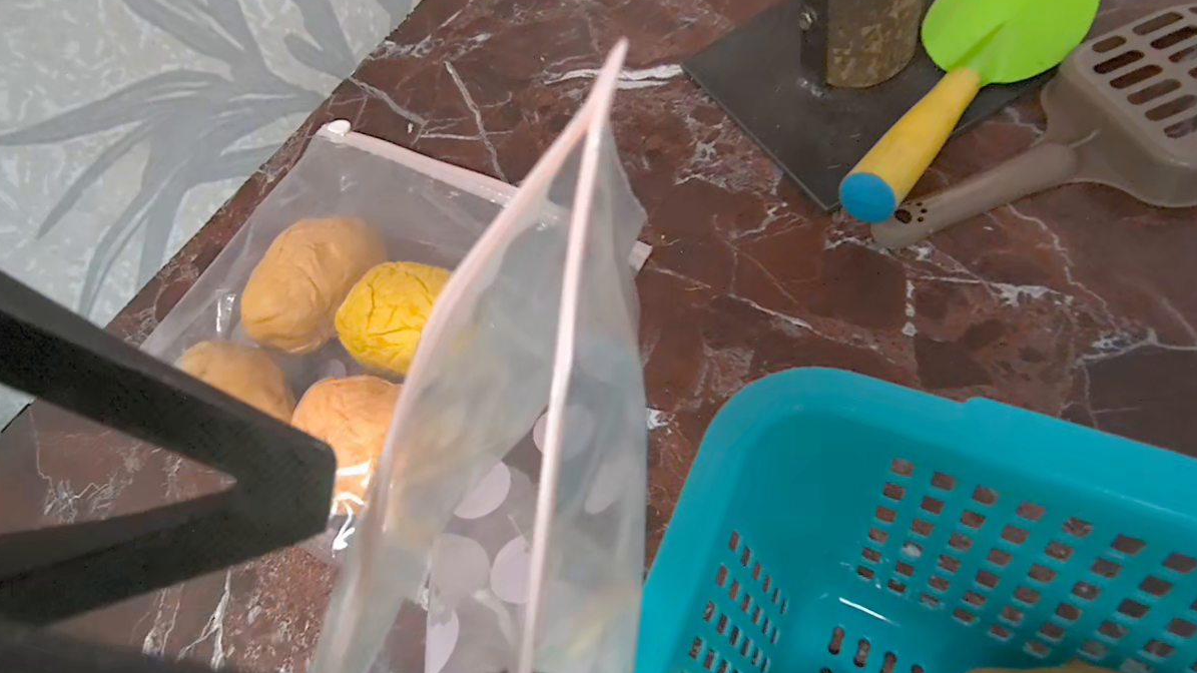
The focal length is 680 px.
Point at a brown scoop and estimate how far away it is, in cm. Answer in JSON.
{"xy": [1190, 104], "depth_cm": 29.3}
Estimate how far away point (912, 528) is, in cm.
21.8
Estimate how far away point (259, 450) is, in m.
0.11
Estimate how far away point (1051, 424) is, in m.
0.18
